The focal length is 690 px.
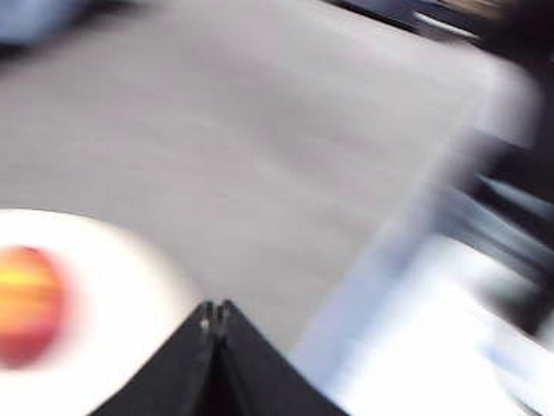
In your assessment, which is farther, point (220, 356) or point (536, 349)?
point (536, 349)

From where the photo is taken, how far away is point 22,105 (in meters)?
0.574

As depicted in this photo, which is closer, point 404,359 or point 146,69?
point 404,359

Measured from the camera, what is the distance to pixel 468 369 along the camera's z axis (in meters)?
0.564

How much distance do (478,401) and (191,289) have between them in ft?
0.760

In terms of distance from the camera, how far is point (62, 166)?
54.5cm

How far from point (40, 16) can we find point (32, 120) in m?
0.102

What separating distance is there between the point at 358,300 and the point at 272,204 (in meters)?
0.107

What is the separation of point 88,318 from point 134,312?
31 mm

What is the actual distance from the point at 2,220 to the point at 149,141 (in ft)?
0.515

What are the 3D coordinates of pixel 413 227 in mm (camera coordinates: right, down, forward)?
(120, 17, 631)

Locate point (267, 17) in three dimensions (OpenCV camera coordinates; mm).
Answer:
(-10, -217, 790)

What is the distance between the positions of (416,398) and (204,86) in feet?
1.115

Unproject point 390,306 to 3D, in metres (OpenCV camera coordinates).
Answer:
(0.089, 0.078, 0.567)

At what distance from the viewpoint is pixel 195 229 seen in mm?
546

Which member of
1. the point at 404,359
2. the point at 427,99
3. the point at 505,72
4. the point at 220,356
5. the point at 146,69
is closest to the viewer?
the point at 220,356

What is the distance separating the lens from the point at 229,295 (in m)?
0.515

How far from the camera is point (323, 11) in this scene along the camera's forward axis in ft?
2.749

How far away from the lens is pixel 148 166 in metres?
0.575

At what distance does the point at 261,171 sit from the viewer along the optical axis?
2.020ft

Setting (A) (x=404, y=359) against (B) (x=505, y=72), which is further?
(B) (x=505, y=72)

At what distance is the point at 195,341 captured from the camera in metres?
0.111

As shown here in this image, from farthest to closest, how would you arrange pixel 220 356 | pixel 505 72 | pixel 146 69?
pixel 505 72
pixel 146 69
pixel 220 356
